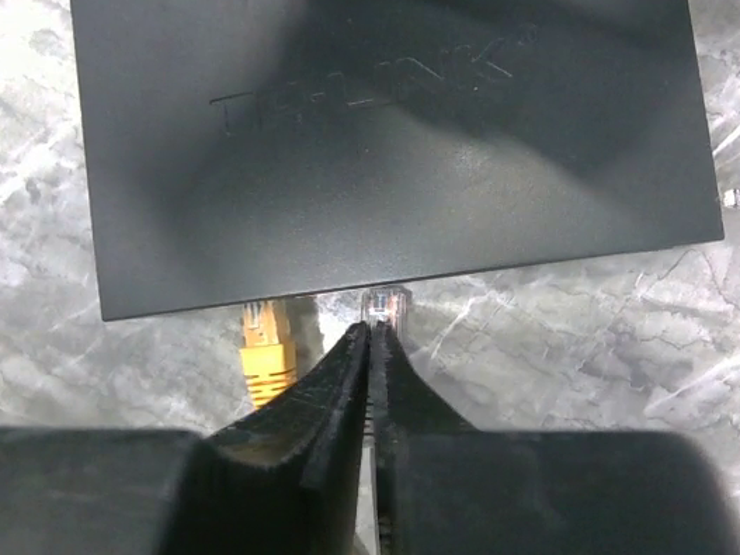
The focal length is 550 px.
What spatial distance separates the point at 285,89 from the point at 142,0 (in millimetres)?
51

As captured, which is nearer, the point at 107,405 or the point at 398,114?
the point at 398,114

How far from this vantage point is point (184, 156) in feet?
0.49

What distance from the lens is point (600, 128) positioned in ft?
0.41

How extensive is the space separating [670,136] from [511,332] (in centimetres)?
6.3

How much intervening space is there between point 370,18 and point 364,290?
73 millimetres

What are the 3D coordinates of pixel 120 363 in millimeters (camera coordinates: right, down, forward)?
(-82, 28, 183)

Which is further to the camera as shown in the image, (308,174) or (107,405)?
(107,405)

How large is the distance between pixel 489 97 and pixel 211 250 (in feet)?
0.27

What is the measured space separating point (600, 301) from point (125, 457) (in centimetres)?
13.7

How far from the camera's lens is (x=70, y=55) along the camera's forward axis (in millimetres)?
189

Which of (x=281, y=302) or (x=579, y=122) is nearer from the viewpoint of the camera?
(x=579, y=122)

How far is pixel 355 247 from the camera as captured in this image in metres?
0.14

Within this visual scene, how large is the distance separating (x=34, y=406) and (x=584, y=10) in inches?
8.13

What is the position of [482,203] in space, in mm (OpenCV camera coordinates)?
(27, -18, 131)

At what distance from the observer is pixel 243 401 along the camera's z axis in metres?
0.17

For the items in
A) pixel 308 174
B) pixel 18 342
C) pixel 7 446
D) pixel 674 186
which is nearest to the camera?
pixel 7 446

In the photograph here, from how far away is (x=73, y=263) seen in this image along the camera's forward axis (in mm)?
188

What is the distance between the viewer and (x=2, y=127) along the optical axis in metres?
0.20

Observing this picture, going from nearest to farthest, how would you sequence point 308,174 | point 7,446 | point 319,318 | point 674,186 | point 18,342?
1. point 7,446
2. point 674,186
3. point 308,174
4. point 319,318
5. point 18,342

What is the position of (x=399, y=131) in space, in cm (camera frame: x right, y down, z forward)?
(0.7, -3.6, 13.5)

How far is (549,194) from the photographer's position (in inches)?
5.00

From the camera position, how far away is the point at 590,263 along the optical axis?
148 millimetres
